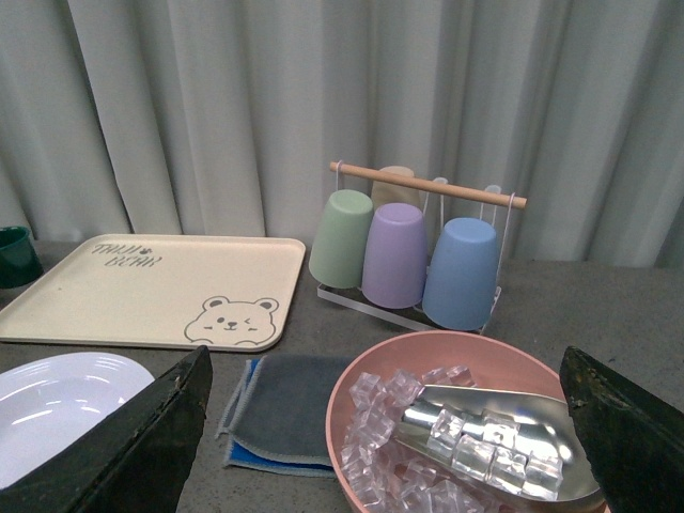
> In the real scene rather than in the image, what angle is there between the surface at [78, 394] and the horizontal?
About 44°
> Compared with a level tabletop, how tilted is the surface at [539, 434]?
About 26°
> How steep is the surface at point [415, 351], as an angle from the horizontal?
About 71°
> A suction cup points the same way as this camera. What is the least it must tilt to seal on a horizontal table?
About 60°
